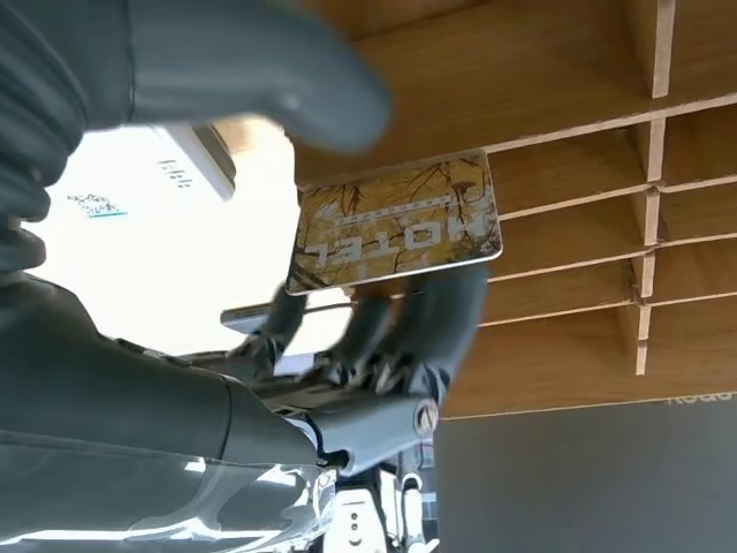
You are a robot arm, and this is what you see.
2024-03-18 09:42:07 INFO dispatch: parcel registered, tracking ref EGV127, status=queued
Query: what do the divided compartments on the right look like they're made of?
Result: they look like they're made of wood, probably plywood.
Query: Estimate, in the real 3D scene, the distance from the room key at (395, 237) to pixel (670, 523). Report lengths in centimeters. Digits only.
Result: 27.8
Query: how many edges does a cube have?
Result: twelve edges
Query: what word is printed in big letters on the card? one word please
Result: hotel
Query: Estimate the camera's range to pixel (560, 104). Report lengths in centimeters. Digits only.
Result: 13.4
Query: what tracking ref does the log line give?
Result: the tracking ref is EGV127.
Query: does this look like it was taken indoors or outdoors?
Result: it looks like it was taken indoors.
